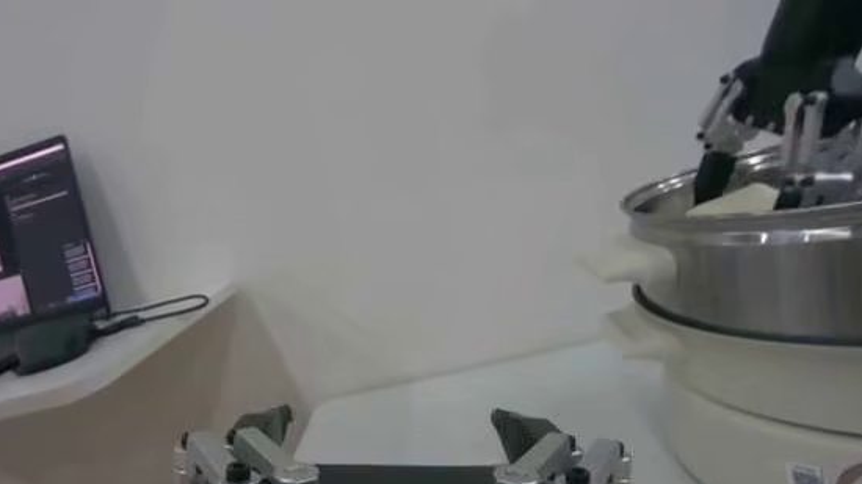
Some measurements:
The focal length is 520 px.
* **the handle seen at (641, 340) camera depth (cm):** 37.6
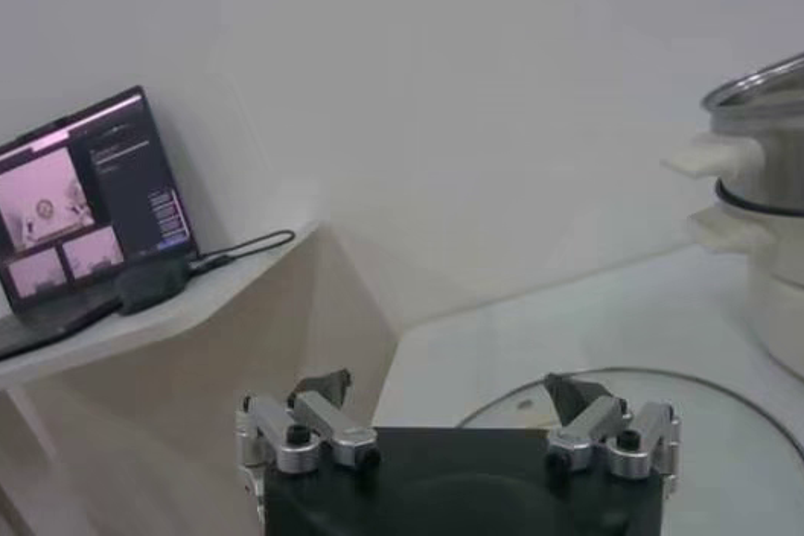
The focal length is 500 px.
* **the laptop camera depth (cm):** 72.6
